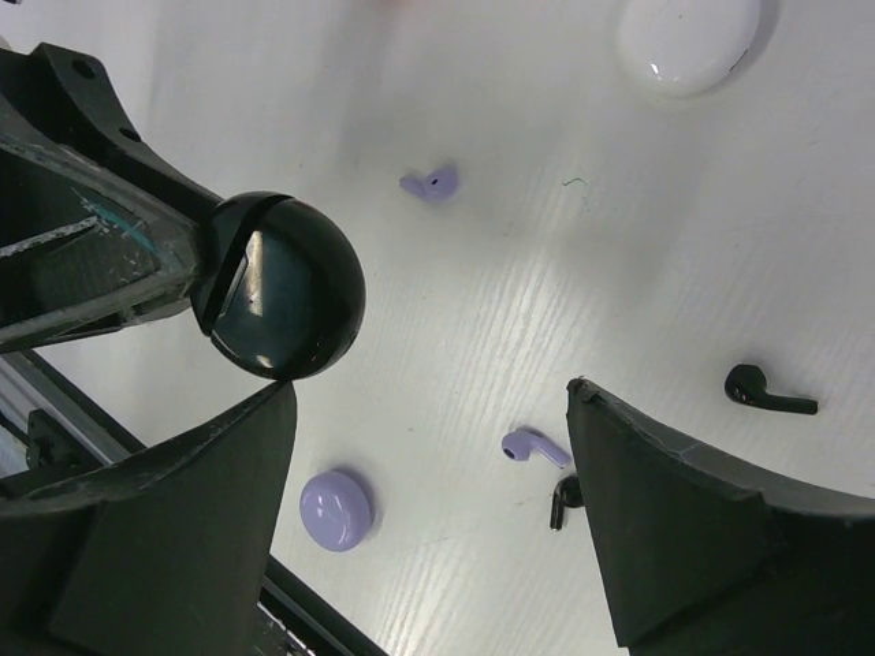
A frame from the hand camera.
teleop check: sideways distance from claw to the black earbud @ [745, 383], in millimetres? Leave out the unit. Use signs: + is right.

122

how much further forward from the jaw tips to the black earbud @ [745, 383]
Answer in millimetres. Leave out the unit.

33

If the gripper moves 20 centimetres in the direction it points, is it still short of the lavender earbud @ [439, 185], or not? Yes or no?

no

